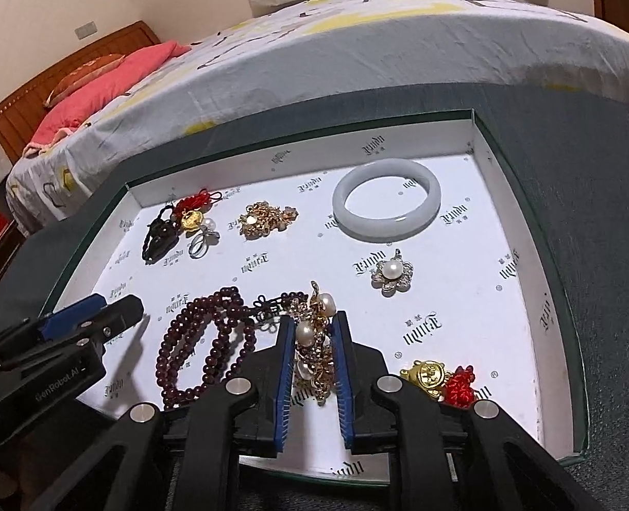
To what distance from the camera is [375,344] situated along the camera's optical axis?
138 mm

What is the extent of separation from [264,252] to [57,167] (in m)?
0.92

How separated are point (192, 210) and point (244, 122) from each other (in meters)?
0.23

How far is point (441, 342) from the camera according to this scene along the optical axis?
0.13 m

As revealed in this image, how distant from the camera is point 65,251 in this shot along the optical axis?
313mm

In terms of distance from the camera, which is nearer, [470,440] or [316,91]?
[470,440]

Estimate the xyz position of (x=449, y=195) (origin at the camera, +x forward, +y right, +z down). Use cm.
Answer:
(18.2, 8.4, -3.7)

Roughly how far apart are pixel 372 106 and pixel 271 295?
0.873ft

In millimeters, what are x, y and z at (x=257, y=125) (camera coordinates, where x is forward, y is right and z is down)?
(386, -74, -170)

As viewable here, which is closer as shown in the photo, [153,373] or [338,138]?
[153,373]

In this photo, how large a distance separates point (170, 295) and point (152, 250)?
5.3 cm

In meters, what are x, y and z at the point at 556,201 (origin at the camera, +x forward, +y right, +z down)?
(0.156, 0.155, -0.033)

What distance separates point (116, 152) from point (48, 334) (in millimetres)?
585

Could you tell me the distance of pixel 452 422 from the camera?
6.9 centimetres

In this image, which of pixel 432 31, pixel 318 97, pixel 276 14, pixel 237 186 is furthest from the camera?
pixel 276 14

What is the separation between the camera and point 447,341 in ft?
0.42

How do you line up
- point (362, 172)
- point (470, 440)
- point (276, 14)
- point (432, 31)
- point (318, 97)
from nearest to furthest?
point (470, 440)
point (362, 172)
point (432, 31)
point (318, 97)
point (276, 14)

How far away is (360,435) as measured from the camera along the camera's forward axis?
6.5 cm

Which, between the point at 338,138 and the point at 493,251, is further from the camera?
the point at 338,138

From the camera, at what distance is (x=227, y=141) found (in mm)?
385

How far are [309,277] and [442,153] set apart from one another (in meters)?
0.13

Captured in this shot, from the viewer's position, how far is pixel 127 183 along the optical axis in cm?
28.1

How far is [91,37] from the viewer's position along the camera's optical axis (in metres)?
1.22
